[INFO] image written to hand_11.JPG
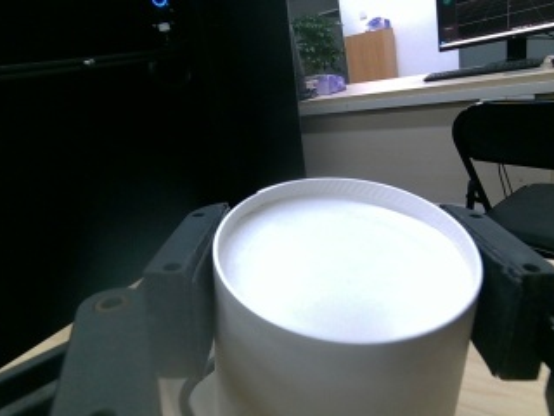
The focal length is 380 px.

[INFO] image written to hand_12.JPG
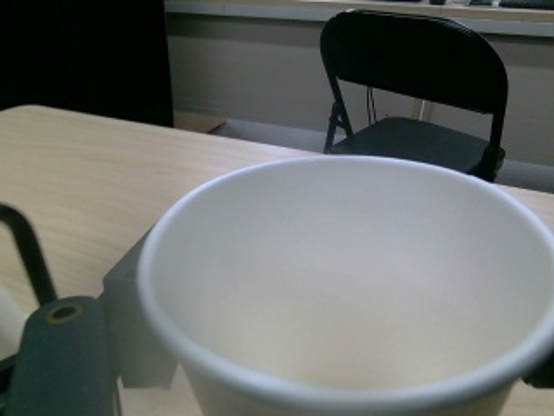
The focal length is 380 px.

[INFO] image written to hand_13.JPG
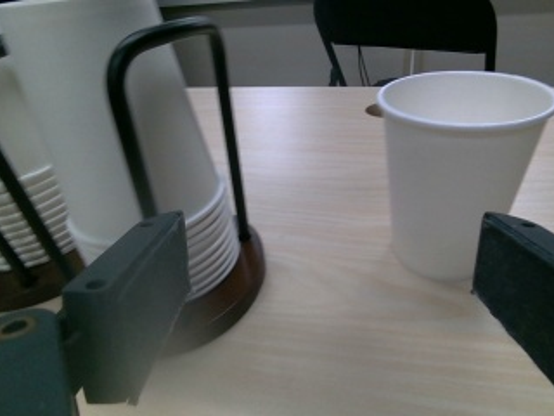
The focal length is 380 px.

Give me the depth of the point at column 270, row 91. Its depth is about 50.6 cm.
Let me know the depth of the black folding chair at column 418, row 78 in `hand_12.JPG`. About 79.0 cm from the camera.
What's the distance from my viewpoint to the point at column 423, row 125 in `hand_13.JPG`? About 14.4 cm.
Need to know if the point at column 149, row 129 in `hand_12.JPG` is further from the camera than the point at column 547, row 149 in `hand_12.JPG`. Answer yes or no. no
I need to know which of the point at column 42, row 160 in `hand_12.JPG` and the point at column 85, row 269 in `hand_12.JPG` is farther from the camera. The more distant is the point at column 42, row 160 in `hand_12.JPG`.
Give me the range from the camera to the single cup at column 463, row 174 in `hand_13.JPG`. Around 15.0 cm.
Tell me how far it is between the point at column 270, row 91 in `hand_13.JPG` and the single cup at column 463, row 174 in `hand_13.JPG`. Close to 39.3 cm.
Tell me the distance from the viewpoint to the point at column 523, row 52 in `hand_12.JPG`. Around 113.5 cm.
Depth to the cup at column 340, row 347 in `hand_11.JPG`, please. Close to 6.1 cm.
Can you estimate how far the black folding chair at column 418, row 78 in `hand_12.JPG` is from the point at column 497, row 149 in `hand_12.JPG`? Best guess: 22.7 cm.
